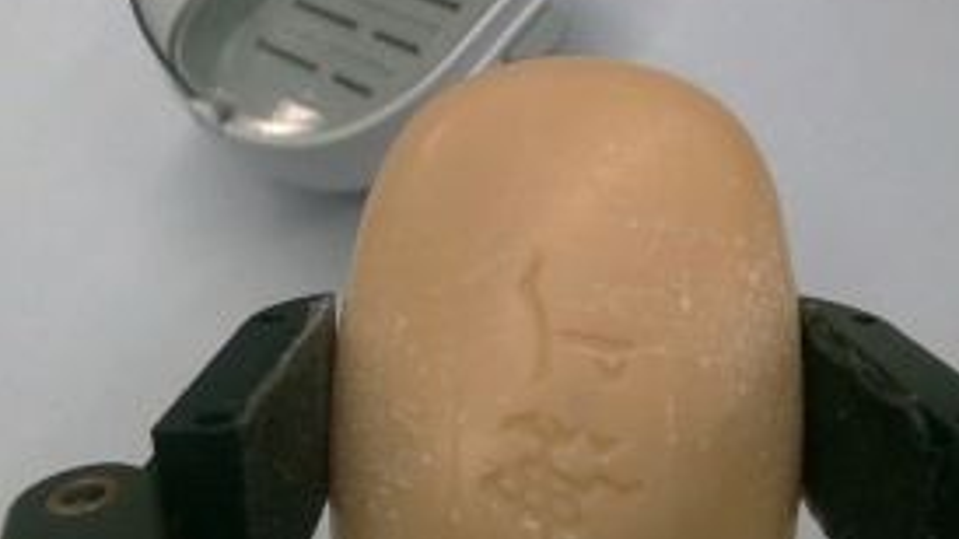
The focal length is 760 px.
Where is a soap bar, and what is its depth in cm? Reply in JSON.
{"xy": [565, 428], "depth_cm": 7.6}
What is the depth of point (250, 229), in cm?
22.1
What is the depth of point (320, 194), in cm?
22.4
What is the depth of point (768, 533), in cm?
8.2
